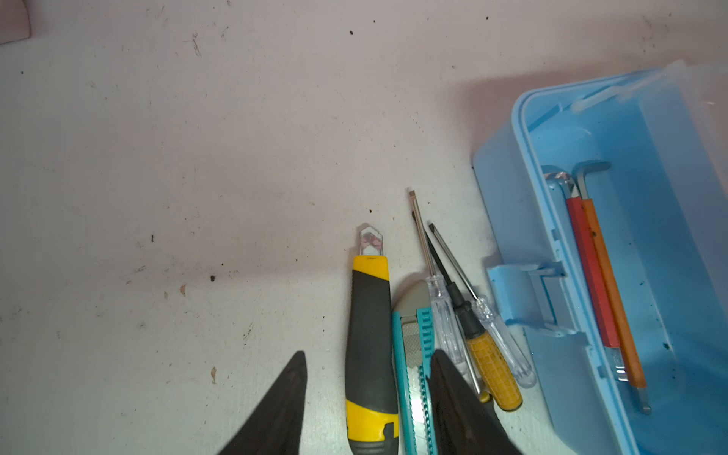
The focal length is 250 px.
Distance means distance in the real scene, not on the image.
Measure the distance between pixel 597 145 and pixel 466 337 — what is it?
230 millimetres

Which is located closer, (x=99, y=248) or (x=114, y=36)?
(x=99, y=248)

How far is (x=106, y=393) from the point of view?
180 mm

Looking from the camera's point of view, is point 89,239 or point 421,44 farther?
point 421,44

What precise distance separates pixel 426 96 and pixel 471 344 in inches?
8.42

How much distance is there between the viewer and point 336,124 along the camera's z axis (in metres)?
0.233

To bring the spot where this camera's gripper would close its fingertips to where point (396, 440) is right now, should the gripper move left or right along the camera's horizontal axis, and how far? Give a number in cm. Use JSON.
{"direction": "right", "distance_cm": 2.3}

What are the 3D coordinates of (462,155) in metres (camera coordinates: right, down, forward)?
(0.092, -0.061, 0.244)

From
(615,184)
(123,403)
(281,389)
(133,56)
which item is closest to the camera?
(281,389)

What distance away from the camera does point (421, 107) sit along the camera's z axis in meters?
0.247

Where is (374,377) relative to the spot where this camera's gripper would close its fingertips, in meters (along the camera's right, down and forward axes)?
(0.006, 0.055, 0.093)

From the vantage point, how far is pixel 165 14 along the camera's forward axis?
230 mm

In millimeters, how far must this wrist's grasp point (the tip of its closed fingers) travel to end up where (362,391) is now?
109

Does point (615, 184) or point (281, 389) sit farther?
point (615, 184)

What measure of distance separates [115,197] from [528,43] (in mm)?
416

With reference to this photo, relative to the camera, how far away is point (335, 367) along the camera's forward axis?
0.201 m

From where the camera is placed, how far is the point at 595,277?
0.231 m

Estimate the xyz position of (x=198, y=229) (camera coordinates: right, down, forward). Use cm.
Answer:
(-13.5, 0.5, 20.4)

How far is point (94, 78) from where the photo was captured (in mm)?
213

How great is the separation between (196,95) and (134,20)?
0.087 m

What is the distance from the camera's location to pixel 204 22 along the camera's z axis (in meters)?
0.234

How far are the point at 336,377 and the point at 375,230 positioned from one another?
11.5 cm

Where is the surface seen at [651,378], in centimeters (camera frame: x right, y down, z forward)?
(25.9, 13.1, 23.0)

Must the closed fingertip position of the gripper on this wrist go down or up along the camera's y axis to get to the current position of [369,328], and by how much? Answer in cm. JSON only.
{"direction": "down", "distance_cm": 2.4}

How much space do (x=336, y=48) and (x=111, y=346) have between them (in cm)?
29.5

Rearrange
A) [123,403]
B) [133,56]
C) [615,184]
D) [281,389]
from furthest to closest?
[615,184], [133,56], [123,403], [281,389]

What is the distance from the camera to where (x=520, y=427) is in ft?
0.691
